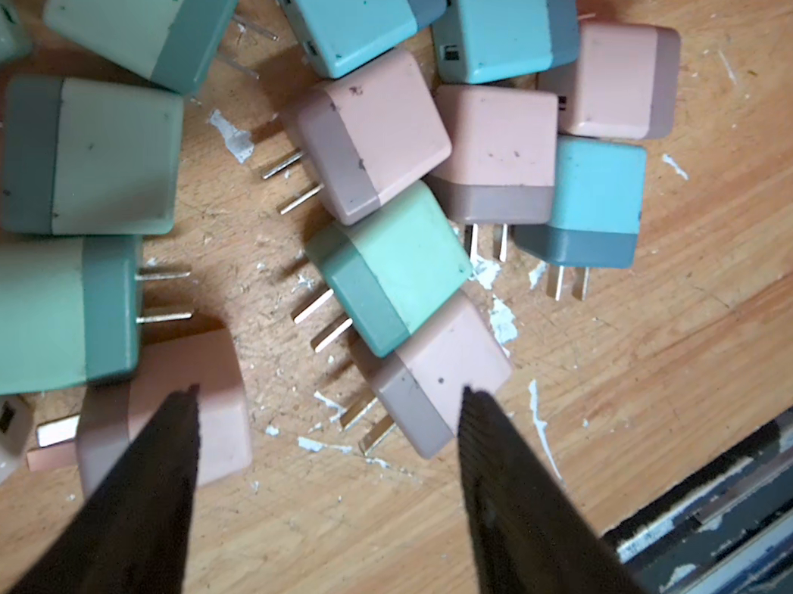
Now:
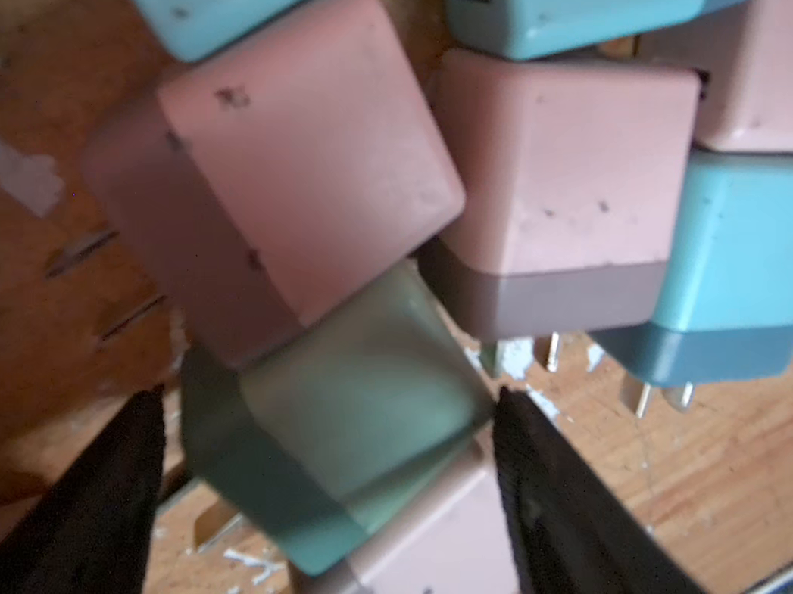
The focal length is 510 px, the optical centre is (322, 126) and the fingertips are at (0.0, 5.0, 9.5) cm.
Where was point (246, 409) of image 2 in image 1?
[352, 245]
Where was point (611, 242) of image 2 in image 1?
[522, 173]
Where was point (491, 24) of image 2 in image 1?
[459, 69]
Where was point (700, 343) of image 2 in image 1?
[579, 239]
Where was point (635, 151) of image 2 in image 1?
[530, 127]
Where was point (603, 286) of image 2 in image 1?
[521, 197]
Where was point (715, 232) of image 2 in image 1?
[576, 175]
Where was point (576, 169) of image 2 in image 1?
[502, 134]
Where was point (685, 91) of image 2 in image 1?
[550, 100]
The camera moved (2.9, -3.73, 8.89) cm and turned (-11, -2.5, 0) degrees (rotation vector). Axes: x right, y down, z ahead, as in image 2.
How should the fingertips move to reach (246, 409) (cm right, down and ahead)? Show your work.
Same point in image 1: (352, 245)
Lens distortion: small
With the camera's turn undone = (352, 245) rotated by (11, 2.5, 0) degrees = (373, 145)
Parallax in y = 145 - 409 = -264 px
Pixels from centre = 145 - 126 = 19 px
Depth = (focal length * move down - pixels from centre * move ahead) / parallax = (510 * (-3.73) - 19 * 8.89) / (-264) = (-1902.3 - 168.91) / (-264) = -2071.21 / (-264) = 7.8 cm
Right of the camera ≈ -1.2 cm
Down from the camera ≈ 4.1 cm
From the fingertips = (right, down, depth) - fingertips = (-1.2, 4.1, 7.8) - (0.0, 5.0, 9.5) = (-1.2, -0.9, -1.7) cm
Between the fingers? maybe
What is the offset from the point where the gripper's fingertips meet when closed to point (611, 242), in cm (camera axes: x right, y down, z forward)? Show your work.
Same point in image 1: (522, 173)
Lens distortion: small
With the camera's turn undone = (522, 173) rotated by (11, 2.5, 0) degrees = (548, 75)
Parallax in y = 75 - 242 = -167 px
Pixels from centre = 75 - 126 = -51 px
Depth = (focal length * move down - pixels from centre * move ahead) / parallax = (510 * (-3.73) - (-51) * 8.89) / (-167) = (-1902.3 - (-453.39)) / (-167) = -1448.91 / (-167) = 8.7 cm
Right of the camera = (x - centre x) * depth / focal length = (611 - 322) * 8.7 / 510 = 4.9 cm
Down from the camera = (y - centre y) * depth / focal length = (242 - 126) * 8.7 / 510 = 2.0 cm
From the fingertips = (right, down, depth) - fingertips = (4.9, 2.0, 8.7) - (0.0, 5.0, 9.5) = (4.9, -3.0, -0.8) cm
Between the fingers? no
